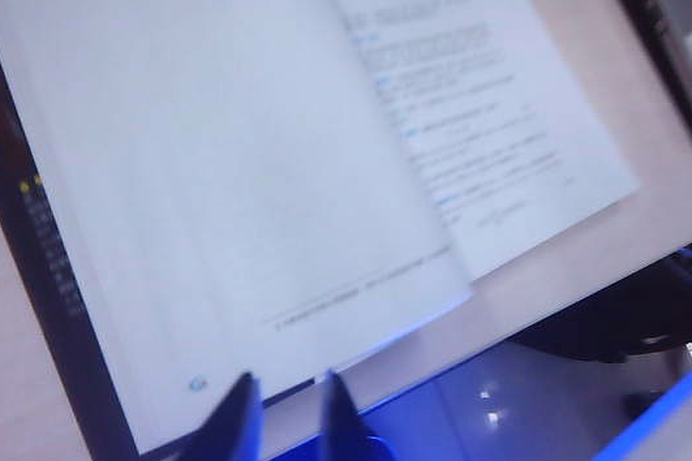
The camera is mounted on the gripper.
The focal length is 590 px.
(1) find the forward offset of the book at x=246, y=103 from the fingertips along the approach axis
Solution: 156 mm.
(2) Relative to the gripper, how far over to the left or right is the book at x=246, y=103?
Solution: Left 34 mm.
